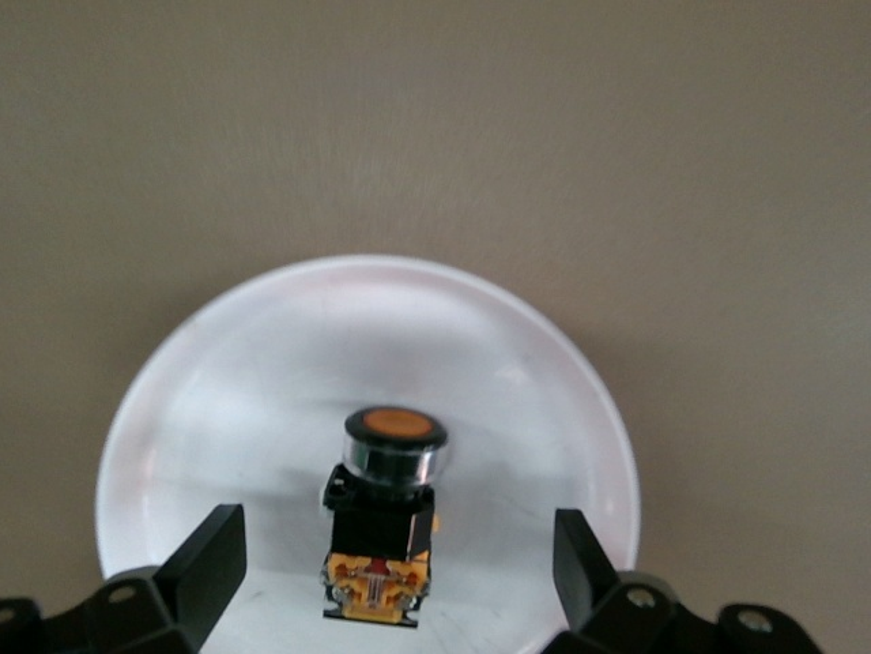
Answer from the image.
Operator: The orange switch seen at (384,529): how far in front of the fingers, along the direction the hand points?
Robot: 0.3 inches
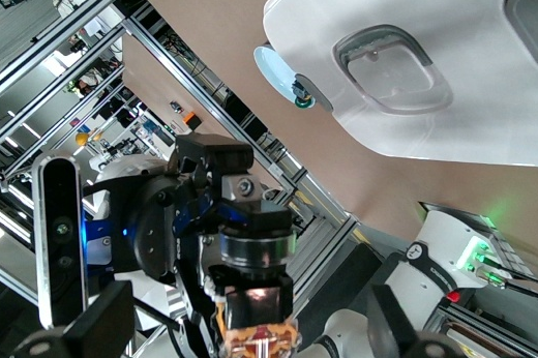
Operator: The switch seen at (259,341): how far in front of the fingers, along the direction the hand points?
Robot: 0.8 inches
